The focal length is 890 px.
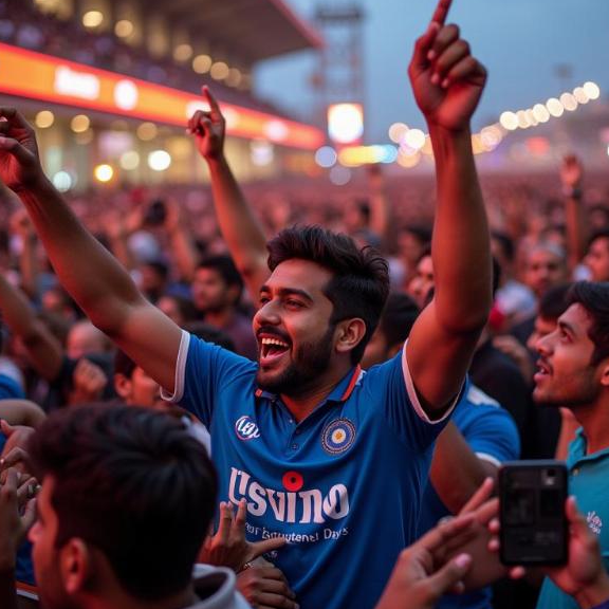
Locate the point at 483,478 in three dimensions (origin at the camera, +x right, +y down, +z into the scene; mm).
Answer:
(568, 551, 2804)

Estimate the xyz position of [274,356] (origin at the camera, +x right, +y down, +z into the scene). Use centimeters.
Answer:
(-8, 14, 245)

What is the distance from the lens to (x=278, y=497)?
89.4 inches

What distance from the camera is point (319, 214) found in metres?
16.4

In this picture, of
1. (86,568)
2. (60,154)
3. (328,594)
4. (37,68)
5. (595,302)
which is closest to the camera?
(86,568)

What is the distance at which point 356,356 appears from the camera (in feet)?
8.42

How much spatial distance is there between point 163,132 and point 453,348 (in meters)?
27.2

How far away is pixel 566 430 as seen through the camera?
3853 mm

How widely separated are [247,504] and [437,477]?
73cm

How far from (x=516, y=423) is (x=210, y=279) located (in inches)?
95.3

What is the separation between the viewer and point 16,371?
5118 mm

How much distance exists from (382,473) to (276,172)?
51431 mm

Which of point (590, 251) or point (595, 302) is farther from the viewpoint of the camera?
point (590, 251)

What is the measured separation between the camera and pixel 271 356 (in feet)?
8.06

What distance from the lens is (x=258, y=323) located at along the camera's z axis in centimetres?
248

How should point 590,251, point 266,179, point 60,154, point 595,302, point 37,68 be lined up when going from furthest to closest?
point 266,179, point 60,154, point 37,68, point 590,251, point 595,302

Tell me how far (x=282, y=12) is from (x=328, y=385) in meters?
42.2

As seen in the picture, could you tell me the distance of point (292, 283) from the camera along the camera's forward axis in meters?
2.50

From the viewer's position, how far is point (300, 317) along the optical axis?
246 centimetres

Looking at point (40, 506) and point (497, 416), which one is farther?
point (497, 416)

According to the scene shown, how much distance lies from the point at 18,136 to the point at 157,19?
34726 millimetres

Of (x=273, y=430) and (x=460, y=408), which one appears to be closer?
(x=273, y=430)

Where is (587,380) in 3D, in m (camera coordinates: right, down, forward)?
(0.91, 0.24, 2.82)
